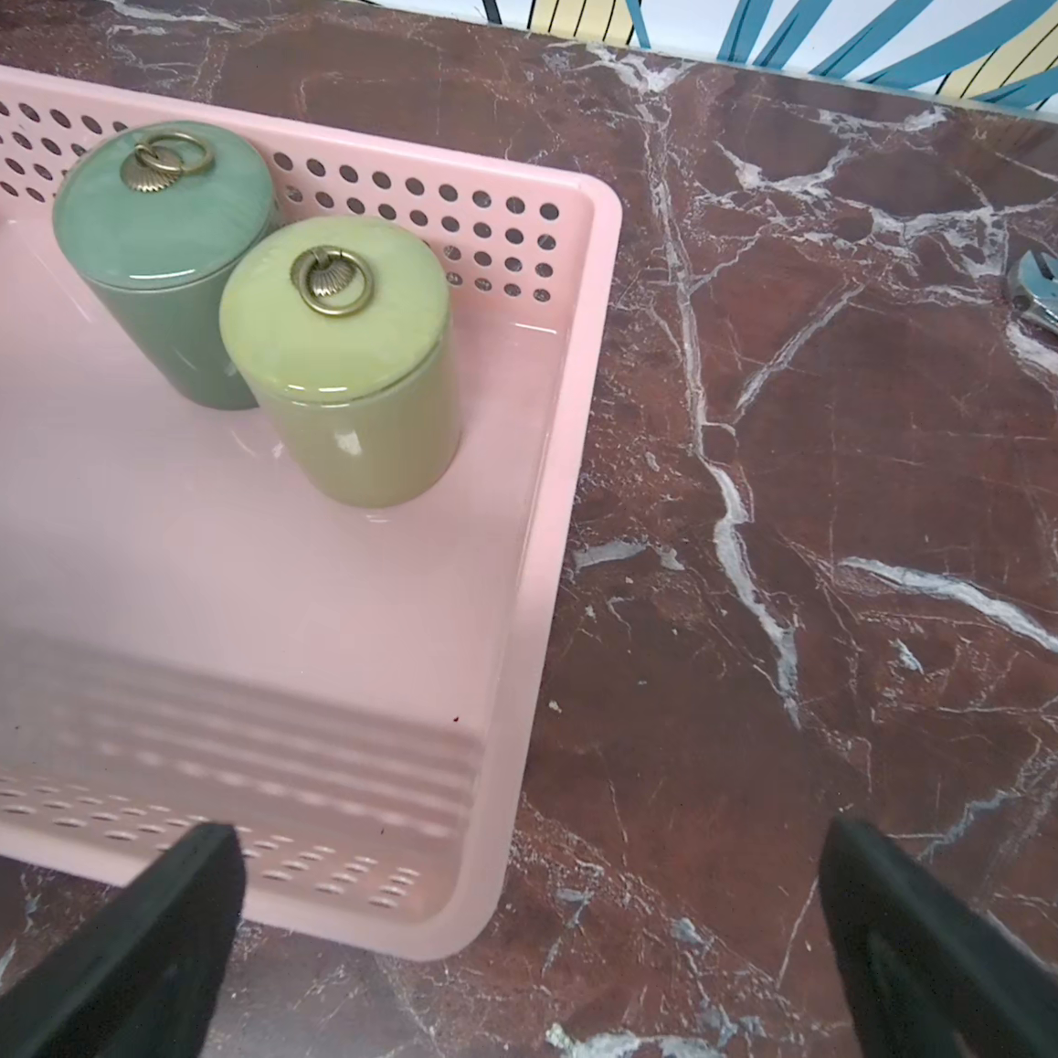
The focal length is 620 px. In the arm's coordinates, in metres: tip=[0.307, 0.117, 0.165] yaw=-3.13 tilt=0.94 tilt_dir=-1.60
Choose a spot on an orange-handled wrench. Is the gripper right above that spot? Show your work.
Orange-handled wrench: at (1052, 294)
Spot straight below the gripper: (517, 850)
Offset right in the image ≈ 0.287 m
Offset up in the image ≈ 0.249 m
Image right, in the arm's axes = (cos(yaw), sin(yaw)) = (cos(-3.13), sin(-3.13)) = (-1.000, -0.012)
Image up, in the arm's axes = (-sin(yaw), cos(yaw)) = (0.012, -1.000)
Move = offset right × image right + offset up × image up = 0.287 × (-1.000, -0.012) + 0.249 × (0.012, -1.000) = (-0.284, -0.252) m
Goal = tip + move = (0.307, 0.117) + (-0.284, -0.252) = (0.023, -0.135) m
Length of the move = √((-0.284)² + (-0.252)²) = 0.380 m
Lined up (within 0.02 m)? 0.380 ≥ 0.02, so no
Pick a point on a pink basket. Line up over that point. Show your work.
Pink basket: at (36, 629)
Spot straight below the gripper: (517, 850)
Offset right in the image ≈ -0.197 m
Offset up in the image ≈ 0.073 m
Image right, in the arm's axes = (cos(yaw), sin(yaw)) = (cos(-3.13), sin(-3.13)) = (-1.000, -0.012)
Image up, in the arm's axes = (-sin(yaw), cos(yaw)) = (0.012, -1.000)
Move = offset right × image right + offset up × image up = -0.197 × (-1.000, -0.012) + 0.073 × (0.012, -1.000) = (0.198, -0.071) m
Goal = tip + move = (0.307, 0.117) + (0.198, -0.071) = (0.505, 0.046) m
Length of the move = √(0.198² + (-0.071)²) = 0.210 m
Lined up before moving (within 0.02 m)? 0.210 ≥ 0.02, so no
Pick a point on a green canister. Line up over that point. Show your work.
Green canister: at (163, 210)
Spot straight below the gripper: (517, 850)
Offset right in the image ≈ -0.133 m
Offset up in the image ≈ 0.191 m
Image right, in the arm's axes = (cos(yaw), sin(yaw)) = (cos(-3.13), sin(-3.13)) = (-1.000, -0.012)
Image up, in the arm's axes = (-sin(yaw), cos(yaw)) = (0.012, -1.000)
Move = offset right × image right + offset up × image up = -0.133 × (-1.000, -0.012) + 0.191 × (0.012, -1.000) = (0.135, -0.189) m
Goal = tip + move = (0.307, 0.117) + (0.135, -0.189) = (0.442, -0.072) m
Length of the move = √(0.135² + (-0.189)²) = 0.232 m
Lined up before moving (within 0.02 m)? 0.232 ≥ 0.02, so no
